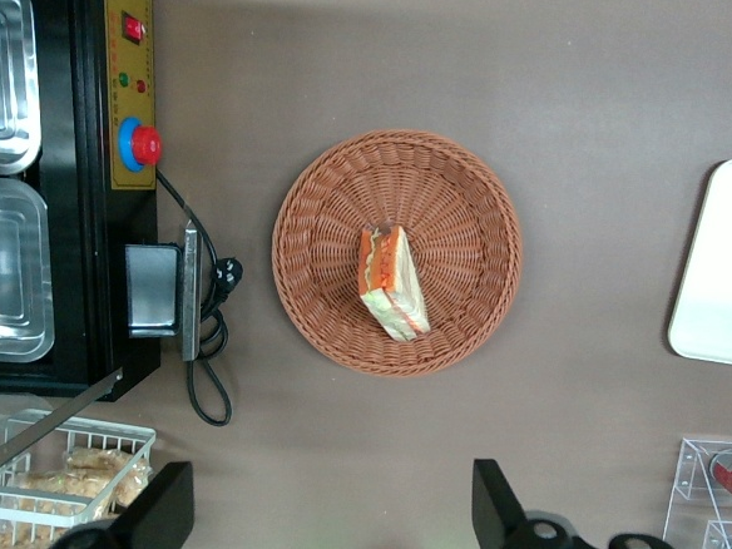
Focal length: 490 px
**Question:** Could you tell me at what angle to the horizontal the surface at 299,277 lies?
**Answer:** ~55 degrees

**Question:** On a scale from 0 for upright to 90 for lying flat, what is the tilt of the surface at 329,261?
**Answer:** ~89 degrees

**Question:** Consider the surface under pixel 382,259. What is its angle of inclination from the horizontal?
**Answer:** ~65 degrees

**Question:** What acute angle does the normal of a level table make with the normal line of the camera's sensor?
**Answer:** ~10 degrees

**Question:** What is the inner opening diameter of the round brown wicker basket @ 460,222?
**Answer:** ~10.8 in

